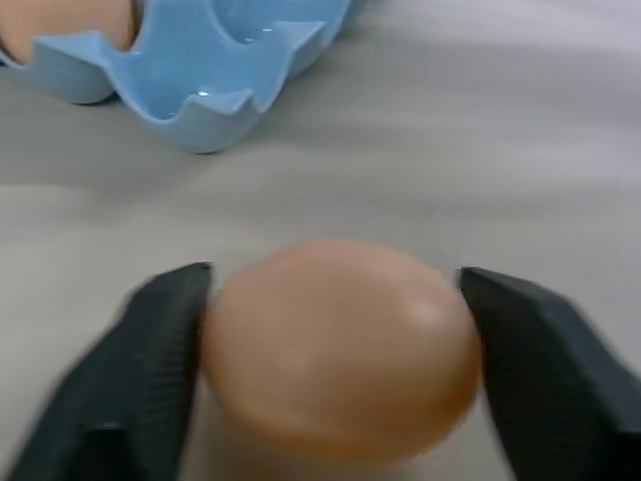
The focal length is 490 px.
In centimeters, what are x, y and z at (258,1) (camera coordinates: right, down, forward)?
(-2.2, -8.5, 17.2)

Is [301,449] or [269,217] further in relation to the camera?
[269,217]

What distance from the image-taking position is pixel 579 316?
0.253 ft

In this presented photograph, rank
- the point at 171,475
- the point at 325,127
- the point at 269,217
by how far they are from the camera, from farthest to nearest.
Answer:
the point at 325,127 > the point at 269,217 > the point at 171,475

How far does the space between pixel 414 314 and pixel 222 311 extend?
34mm

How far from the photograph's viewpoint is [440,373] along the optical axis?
0.257 ft

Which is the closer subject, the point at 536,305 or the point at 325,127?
the point at 536,305

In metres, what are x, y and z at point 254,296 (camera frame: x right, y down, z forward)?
(-0.012, 0.010, 0.085)

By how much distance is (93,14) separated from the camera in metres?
0.137

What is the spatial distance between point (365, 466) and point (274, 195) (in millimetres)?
79

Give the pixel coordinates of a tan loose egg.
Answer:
(340,348)

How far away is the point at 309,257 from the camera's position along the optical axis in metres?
0.090

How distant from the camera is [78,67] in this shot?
13.8cm

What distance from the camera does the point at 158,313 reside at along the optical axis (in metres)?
0.076

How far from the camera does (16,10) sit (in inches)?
5.23

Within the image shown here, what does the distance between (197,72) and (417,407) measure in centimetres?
11.7

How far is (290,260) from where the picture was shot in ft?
0.296

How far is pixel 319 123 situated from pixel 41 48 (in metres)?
0.085
